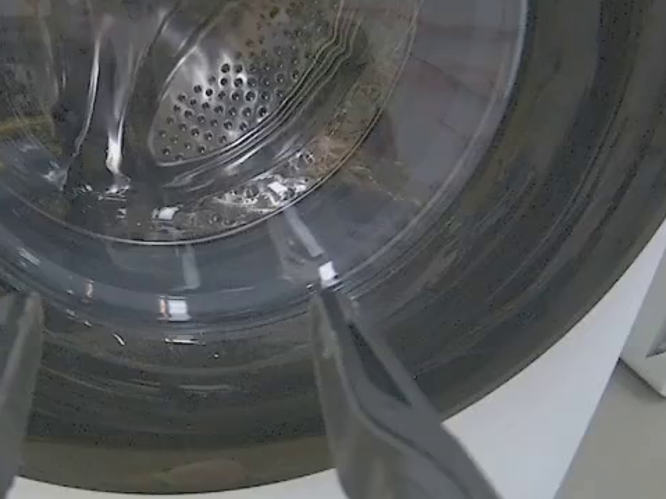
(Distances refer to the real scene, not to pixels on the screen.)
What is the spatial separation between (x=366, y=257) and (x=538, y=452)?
0.833ft

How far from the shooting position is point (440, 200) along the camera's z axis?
0.409 m

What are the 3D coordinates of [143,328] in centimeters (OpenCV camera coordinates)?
(-10.8, 4.6, 38.0)

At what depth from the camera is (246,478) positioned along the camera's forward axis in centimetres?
40.4

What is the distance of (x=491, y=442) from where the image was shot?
1.765 feet

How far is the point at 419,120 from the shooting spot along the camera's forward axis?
0.409 meters

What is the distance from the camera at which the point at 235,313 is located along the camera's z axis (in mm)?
401

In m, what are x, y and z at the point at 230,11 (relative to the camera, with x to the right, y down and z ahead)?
(-0.054, -0.123, 0.354)

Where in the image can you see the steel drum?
[250,81]

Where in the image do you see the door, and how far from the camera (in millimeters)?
[597, 139], 370 millimeters

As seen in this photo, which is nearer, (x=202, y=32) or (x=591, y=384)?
(x=202, y=32)

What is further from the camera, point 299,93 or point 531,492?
point 531,492

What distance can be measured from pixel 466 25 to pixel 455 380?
19.5 cm

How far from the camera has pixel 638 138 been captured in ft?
1.207

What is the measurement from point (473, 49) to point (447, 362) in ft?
0.563

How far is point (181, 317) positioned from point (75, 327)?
61mm

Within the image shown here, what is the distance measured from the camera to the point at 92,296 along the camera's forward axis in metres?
0.374

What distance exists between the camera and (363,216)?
422 mm
